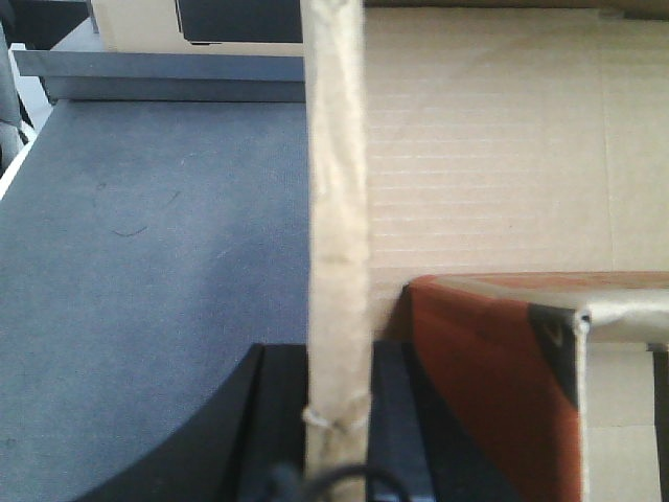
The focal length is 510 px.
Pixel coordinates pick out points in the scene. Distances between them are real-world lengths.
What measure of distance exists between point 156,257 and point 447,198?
0.444 metres

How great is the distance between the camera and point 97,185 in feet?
2.274

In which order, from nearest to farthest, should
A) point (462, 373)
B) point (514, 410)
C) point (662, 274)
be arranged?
point (514, 410), point (462, 373), point (662, 274)

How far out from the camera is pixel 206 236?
25.17 inches

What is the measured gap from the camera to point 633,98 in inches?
11.40

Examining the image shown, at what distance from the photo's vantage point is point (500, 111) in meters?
0.265

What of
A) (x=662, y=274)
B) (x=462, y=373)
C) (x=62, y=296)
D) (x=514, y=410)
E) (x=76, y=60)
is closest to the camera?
(x=514, y=410)

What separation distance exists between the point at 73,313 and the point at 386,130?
1.419 feet

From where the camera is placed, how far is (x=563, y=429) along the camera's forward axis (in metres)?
0.106

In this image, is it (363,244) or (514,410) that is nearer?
(363,244)

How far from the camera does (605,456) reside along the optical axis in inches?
8.92

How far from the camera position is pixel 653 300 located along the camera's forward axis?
0.362ft

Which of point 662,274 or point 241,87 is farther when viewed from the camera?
point 241,87

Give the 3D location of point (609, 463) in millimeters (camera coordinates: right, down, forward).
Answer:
(126, 103, 226)

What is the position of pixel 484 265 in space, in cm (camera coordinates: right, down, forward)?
(7.8, 1.8, 24.8)

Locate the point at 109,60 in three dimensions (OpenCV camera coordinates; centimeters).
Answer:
(-30.5, -24.0, 74.7)

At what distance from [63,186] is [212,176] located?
0.637 feet

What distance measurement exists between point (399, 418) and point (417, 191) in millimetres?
190

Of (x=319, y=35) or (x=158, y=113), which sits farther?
(x=158, y=113)

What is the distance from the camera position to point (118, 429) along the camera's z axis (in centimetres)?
48.0

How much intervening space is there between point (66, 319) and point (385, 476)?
1.818 ft

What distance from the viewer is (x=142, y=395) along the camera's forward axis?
50.3cm
